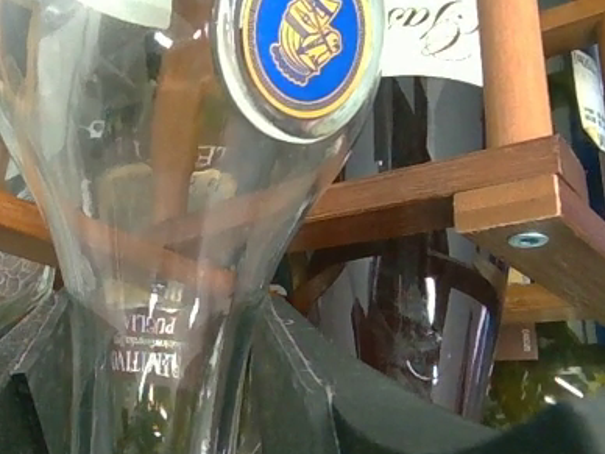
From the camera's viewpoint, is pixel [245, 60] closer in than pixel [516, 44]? Yes
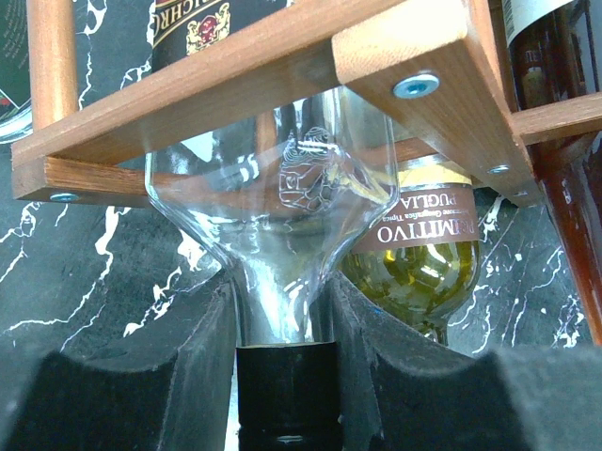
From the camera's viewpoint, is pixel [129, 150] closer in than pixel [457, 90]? No
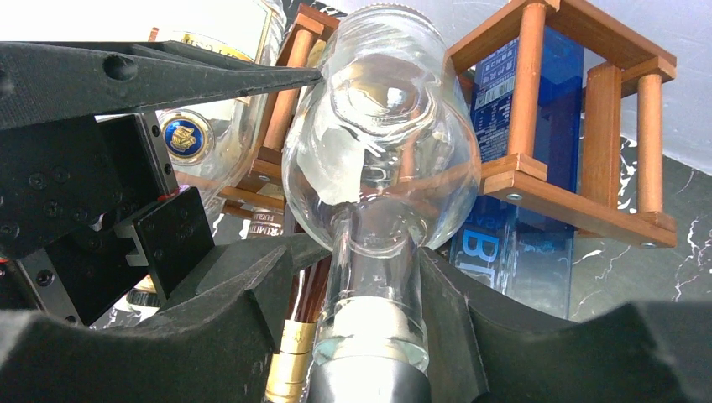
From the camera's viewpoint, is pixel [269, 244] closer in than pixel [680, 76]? Yes
